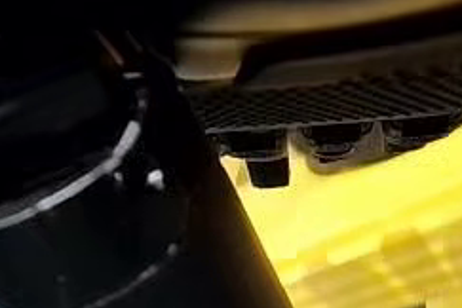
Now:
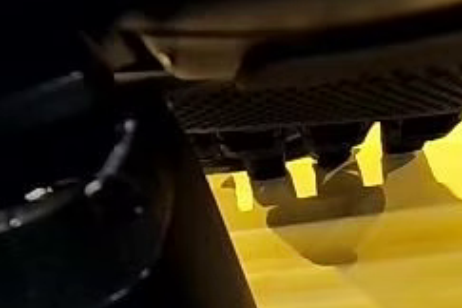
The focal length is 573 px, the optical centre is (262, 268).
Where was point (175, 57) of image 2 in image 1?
on the gripper
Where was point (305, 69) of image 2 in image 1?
on the gripper
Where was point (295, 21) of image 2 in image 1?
on the gripper
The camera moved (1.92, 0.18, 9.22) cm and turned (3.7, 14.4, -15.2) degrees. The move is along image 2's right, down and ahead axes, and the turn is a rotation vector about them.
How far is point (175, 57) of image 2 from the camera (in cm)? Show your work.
In image 1: it moves with the camera, so can't triangulate
Depth ≈ 5.9 cm
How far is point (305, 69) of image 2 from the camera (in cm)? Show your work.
In image 1: it moves with the camera, so can't triangulate
Depth ≈ 6.3 cm
